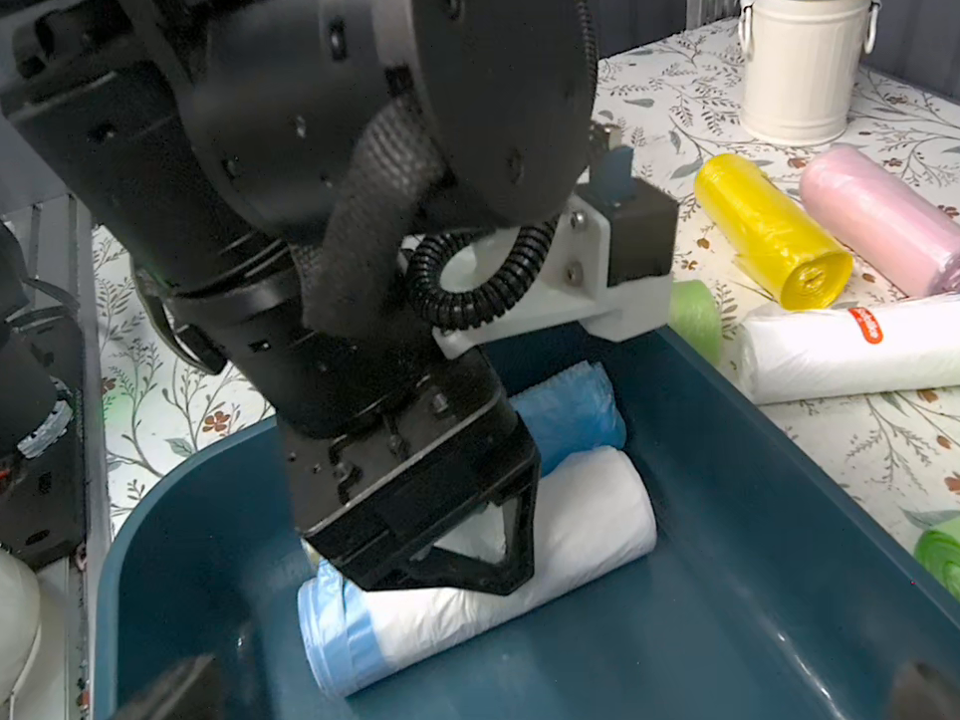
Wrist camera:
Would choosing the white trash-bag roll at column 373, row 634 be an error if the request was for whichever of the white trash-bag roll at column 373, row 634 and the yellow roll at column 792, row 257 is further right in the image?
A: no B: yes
B
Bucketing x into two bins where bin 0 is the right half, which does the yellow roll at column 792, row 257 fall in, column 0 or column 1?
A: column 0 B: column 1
A
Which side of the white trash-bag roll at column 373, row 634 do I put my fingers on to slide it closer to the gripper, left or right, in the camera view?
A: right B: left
B
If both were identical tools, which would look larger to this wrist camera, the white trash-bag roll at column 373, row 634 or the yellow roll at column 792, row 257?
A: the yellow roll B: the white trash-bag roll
B
